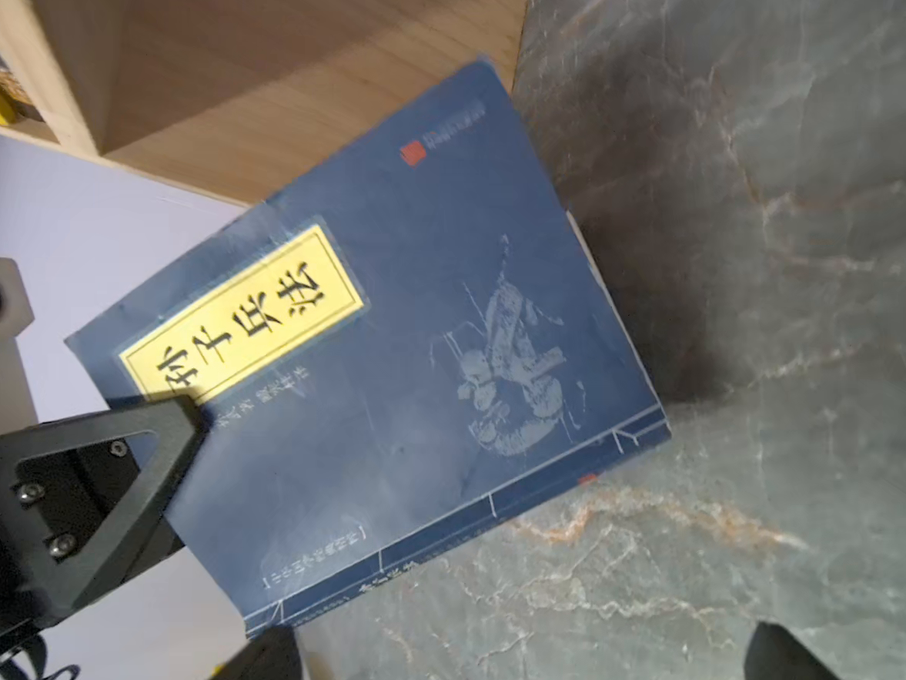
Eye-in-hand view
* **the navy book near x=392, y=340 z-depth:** 18.1 centimeters
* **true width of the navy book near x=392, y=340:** 15.7 centimeters
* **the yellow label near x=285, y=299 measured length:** 8.9 centimeters
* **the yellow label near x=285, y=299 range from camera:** 18.2 centimeters
